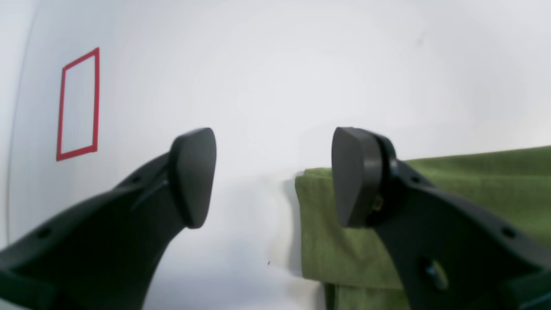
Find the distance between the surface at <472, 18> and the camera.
0.186m

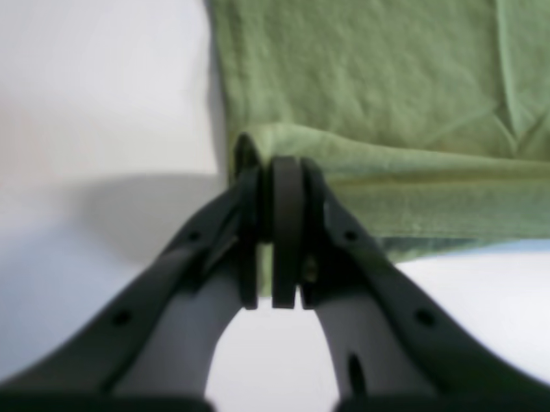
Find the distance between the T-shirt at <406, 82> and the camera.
0.205m

